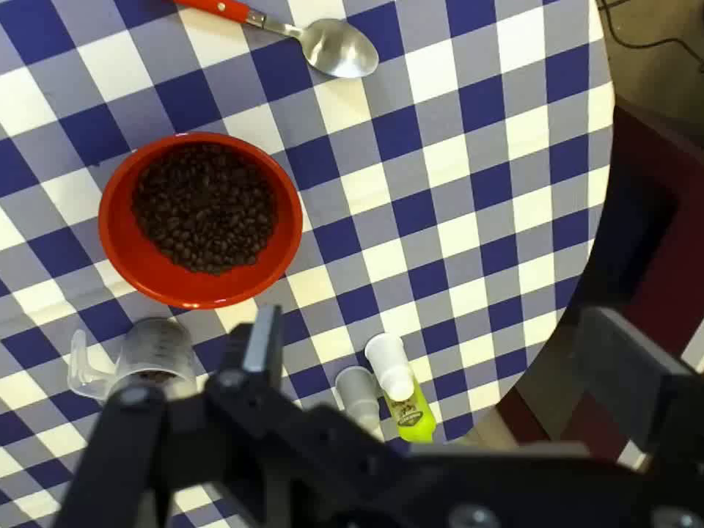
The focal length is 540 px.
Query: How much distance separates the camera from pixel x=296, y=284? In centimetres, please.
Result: About 54.5 centimetres from the camera.
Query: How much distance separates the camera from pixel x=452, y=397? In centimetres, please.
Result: About 69.4 centimetres from the camera.
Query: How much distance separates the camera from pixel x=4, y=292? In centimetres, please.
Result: About 48.1 centimetres from the camera.
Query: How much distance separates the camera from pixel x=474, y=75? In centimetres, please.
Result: About 47.0 centimetres from the camera.
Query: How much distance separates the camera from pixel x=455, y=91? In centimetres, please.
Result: About 47.4 centimetres from the camera.
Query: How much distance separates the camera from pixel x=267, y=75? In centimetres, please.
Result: About 43.0 centimetres from the camera.
